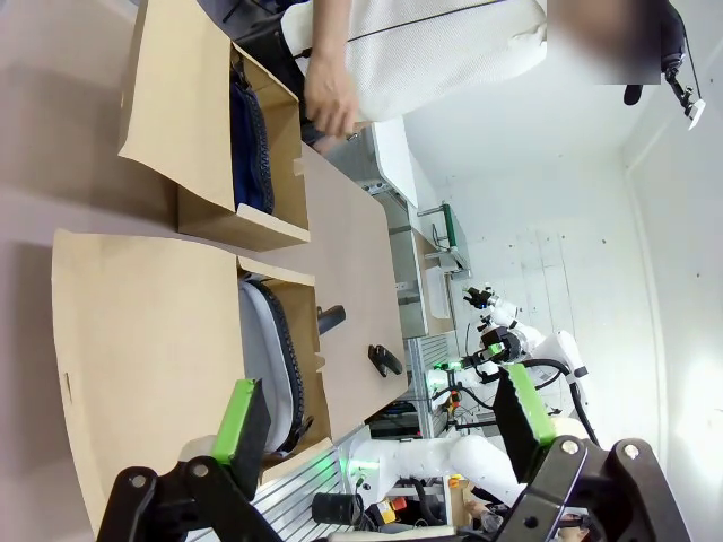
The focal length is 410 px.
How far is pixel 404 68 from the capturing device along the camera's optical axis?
0.742m

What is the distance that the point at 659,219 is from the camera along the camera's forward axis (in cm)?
282.9

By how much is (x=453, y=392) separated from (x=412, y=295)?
69.9cm

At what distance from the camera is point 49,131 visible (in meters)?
0.287

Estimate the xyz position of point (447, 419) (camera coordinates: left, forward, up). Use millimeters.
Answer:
(-547, 2447, -900)

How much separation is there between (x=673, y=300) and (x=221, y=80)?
12.029 feet

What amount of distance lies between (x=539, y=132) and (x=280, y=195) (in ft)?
9.897

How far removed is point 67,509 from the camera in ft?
0.799

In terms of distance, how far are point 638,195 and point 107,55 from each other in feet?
12.970

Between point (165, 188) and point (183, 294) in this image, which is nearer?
point (183, 294)

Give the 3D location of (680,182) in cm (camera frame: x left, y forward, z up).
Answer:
(-248.0, 243.5, 73.5)

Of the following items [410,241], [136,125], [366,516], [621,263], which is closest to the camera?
[136,125]

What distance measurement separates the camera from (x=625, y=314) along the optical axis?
311.0 centimetres

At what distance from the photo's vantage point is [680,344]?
8.745ft

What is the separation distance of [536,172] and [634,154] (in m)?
0.980

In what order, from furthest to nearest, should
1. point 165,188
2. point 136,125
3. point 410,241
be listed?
1. point 410,241
2. point 165,188
3. point 136,125

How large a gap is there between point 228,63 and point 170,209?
0.193 m

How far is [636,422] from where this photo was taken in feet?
9.797

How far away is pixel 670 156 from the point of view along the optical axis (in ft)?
8.167

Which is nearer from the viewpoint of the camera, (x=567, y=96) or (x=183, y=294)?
(x=183, y=294)

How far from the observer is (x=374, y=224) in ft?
3.872

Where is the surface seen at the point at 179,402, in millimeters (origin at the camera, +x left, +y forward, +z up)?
(152, 308, -105)

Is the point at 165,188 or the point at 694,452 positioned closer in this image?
the point at 165,188
